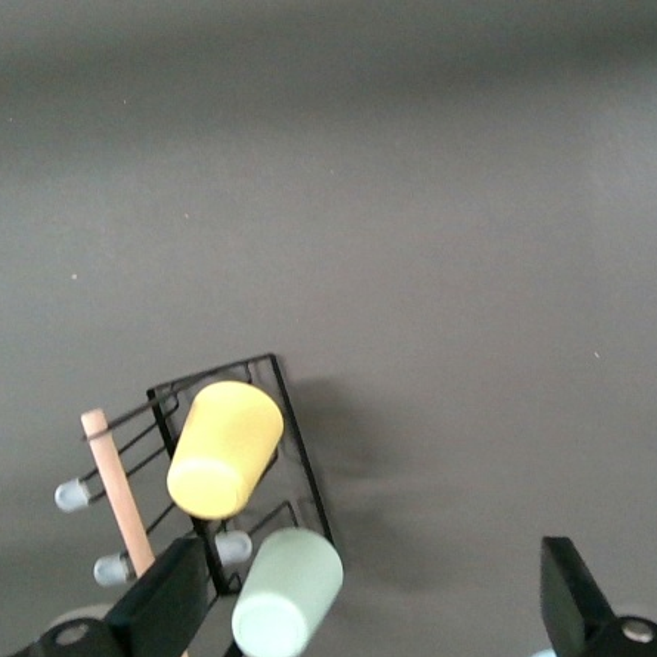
A gripper closing on the yellow cup near <234, 428> needs an opening of about 3 inches.
The longest side of the yellow cup near <234, 428> is approximately 4 inches.
The estimated depth of the yellow cup near <234, 428> from the camera is 17 inches.
